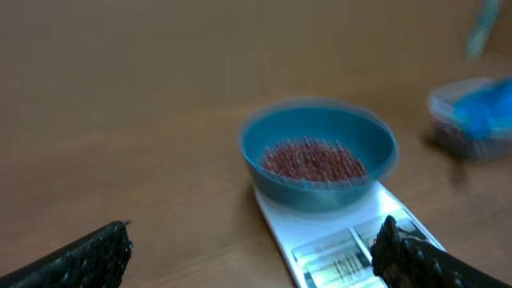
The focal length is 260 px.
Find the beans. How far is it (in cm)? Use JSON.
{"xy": [311, 158], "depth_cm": 33.9}
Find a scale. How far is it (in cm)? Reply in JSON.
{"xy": [344, 239], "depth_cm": 27.3}
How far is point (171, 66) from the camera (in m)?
0.530
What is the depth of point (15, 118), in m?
0.475
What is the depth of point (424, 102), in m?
0.580
